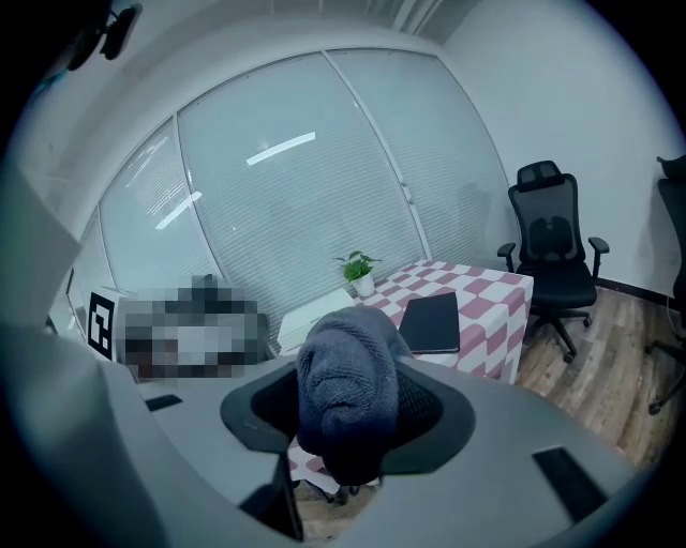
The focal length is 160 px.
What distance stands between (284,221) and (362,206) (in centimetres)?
41.5

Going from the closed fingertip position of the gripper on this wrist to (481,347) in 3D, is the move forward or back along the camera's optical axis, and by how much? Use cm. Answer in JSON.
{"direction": "forward", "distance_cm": 17.0}

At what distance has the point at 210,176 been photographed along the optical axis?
65.9 centimetres

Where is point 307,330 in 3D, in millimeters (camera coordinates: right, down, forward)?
(-139, 206, 565)

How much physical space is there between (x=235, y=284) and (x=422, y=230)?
3.574 feet

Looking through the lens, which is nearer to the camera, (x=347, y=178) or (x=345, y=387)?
(x=345, y=387)

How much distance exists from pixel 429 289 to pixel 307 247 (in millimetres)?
597

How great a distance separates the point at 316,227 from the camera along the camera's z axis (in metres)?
0.80

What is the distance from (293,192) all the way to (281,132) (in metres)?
0.37

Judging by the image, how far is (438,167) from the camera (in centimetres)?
83.9

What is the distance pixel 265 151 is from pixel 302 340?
95.2 cm

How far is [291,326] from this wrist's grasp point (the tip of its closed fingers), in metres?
0.56

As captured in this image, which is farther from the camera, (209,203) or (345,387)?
(209,203)

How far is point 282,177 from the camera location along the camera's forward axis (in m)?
0.73

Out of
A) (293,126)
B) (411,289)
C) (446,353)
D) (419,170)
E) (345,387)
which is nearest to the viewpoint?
(345,387)

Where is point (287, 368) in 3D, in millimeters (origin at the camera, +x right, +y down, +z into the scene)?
(-31, 52, 79)

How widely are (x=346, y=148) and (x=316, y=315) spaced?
2.852ft

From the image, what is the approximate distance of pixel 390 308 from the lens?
1.771ft

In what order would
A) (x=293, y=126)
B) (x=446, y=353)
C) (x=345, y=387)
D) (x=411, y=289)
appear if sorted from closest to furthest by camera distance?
(x=345, y=387)
(x=446, y=353)
(x=411, y=289)
(x=293, y=126)

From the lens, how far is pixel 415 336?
0.35m

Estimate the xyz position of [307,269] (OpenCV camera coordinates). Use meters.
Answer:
(-0.198, -0.025, 0.829)

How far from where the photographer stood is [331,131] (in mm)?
722

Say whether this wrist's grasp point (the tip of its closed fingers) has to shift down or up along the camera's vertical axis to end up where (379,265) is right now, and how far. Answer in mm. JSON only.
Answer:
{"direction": "up", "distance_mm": 98}

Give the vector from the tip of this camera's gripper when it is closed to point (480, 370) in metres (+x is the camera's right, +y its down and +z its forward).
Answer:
(0.340, 0.186, 0.185)

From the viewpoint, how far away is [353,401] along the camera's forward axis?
65 mm

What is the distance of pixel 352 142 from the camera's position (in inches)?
29.58

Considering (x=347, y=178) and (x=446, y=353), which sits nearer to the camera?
(x=446, y=353)
